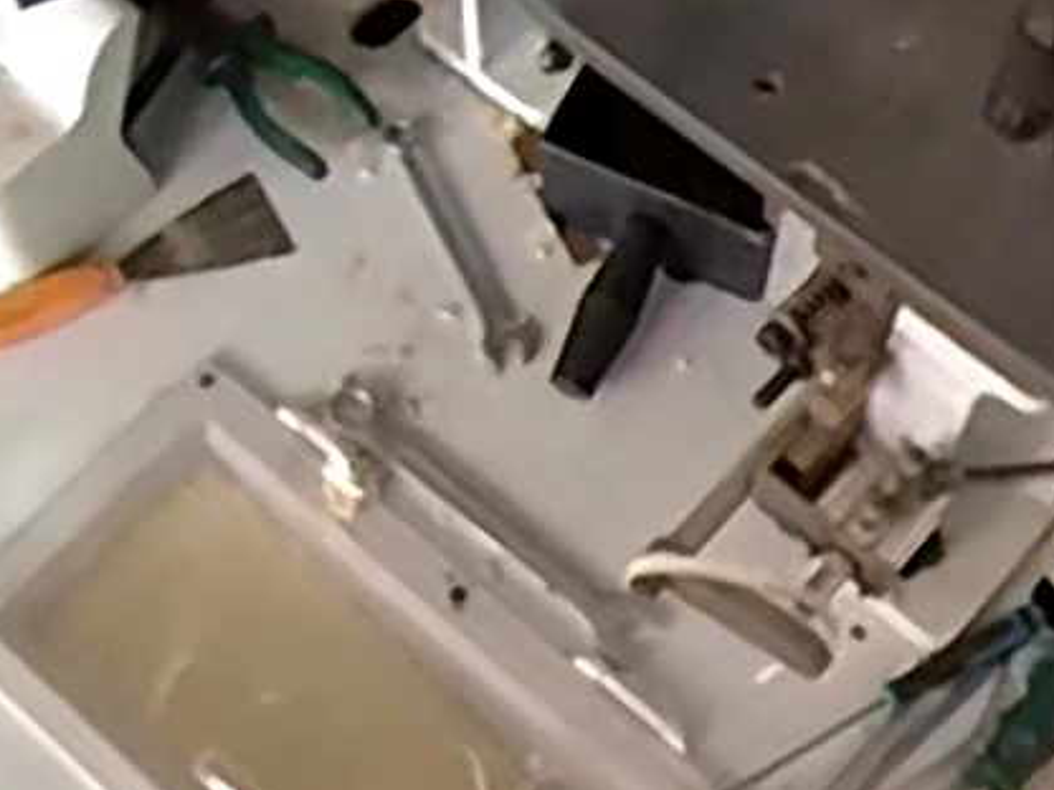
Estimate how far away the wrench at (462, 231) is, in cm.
98.1
